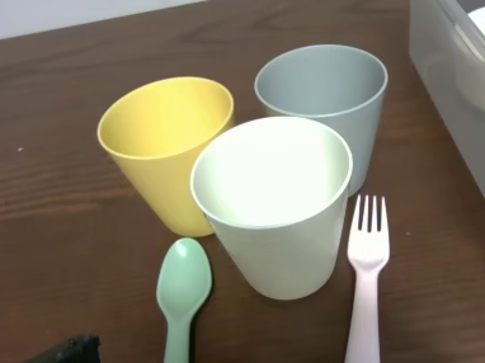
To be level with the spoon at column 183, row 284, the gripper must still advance 0.13 meters.
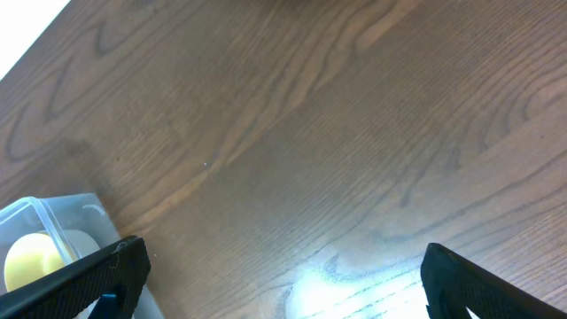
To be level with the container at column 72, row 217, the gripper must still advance 0.25 meters.
